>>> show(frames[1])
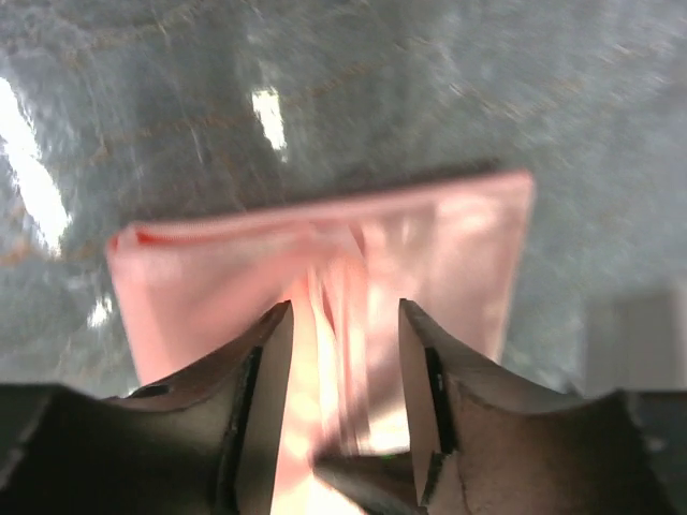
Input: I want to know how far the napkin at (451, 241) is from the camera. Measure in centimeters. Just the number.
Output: 18.8
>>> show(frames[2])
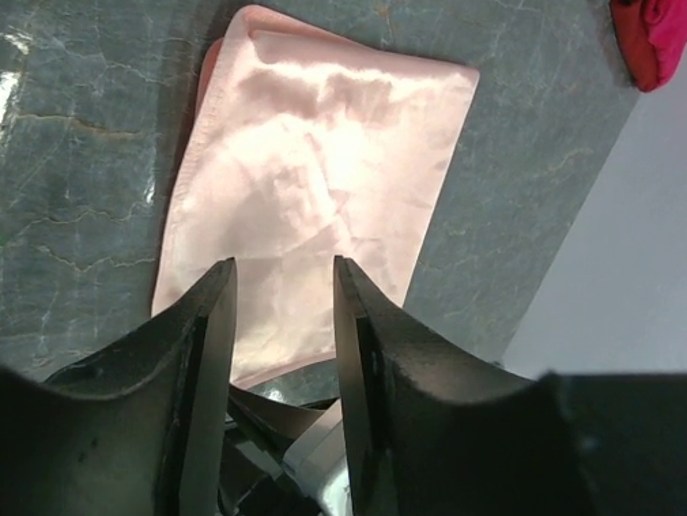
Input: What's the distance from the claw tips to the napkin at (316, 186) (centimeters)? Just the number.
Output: 18.6
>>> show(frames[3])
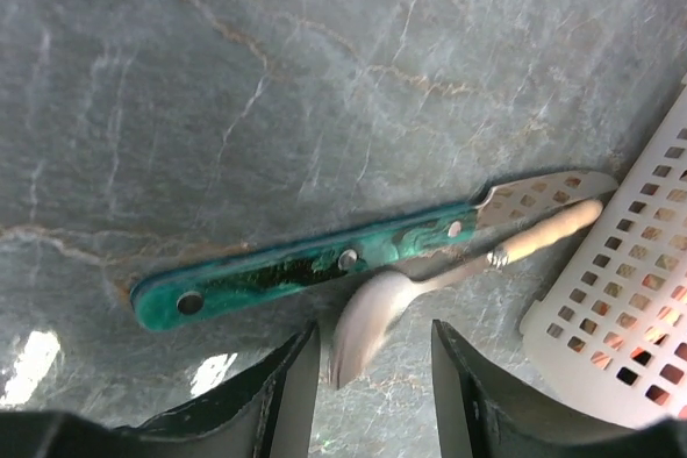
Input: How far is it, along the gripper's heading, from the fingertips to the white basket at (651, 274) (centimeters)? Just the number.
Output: 4.8
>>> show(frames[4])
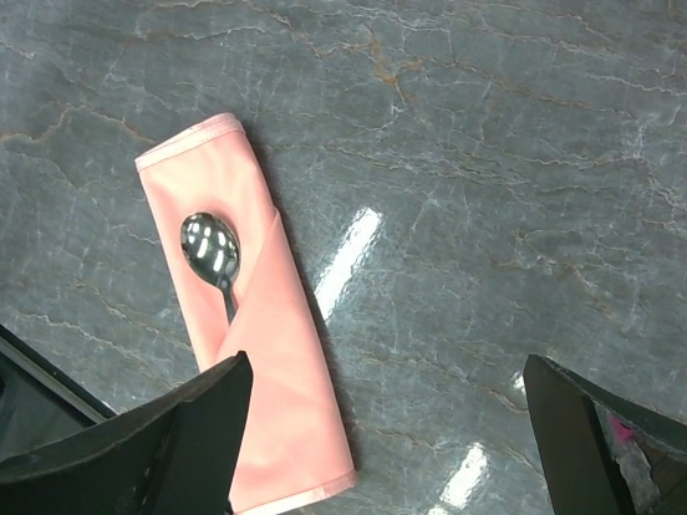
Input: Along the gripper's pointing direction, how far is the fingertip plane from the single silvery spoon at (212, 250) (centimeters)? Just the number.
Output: 14.2
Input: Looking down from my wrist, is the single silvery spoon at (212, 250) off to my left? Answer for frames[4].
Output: yep
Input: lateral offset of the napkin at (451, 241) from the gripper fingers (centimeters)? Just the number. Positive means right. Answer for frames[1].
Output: 4.7
